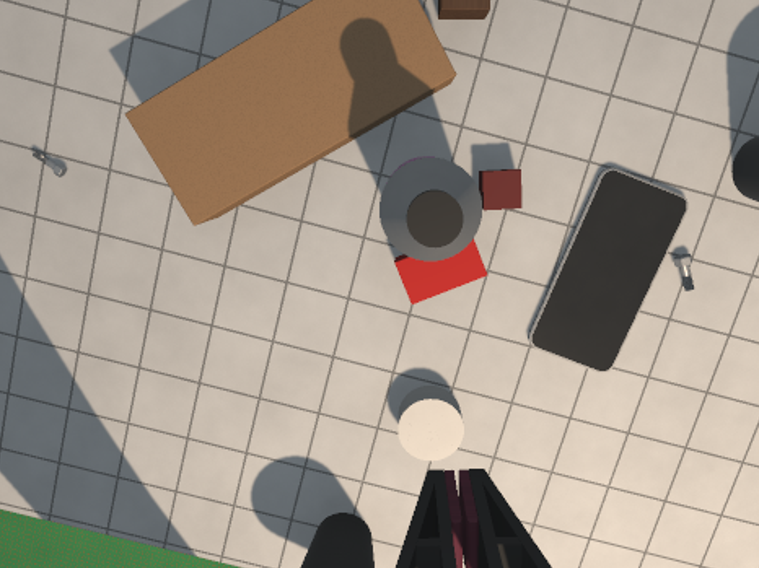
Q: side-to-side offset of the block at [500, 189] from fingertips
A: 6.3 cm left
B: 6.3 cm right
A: B
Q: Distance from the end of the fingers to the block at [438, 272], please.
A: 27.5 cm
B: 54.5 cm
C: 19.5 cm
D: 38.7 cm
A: D
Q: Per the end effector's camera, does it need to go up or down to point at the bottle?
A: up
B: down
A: A
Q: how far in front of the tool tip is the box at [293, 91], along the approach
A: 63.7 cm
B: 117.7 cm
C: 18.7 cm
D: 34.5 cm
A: D
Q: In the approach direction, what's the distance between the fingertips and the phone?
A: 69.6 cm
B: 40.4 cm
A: B
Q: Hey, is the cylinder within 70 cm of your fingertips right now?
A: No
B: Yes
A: B
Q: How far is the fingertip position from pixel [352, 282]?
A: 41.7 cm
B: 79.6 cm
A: A
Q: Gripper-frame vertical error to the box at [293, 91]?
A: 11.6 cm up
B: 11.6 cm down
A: A
